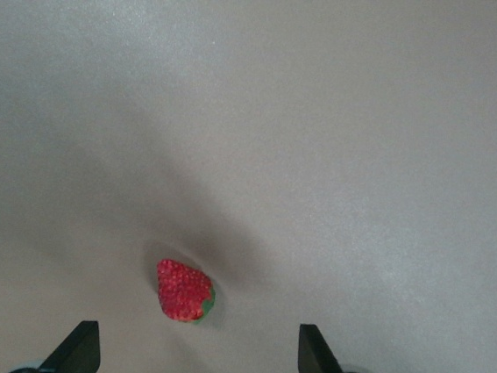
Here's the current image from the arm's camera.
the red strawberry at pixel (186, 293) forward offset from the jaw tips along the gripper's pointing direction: 2.6 centimetres
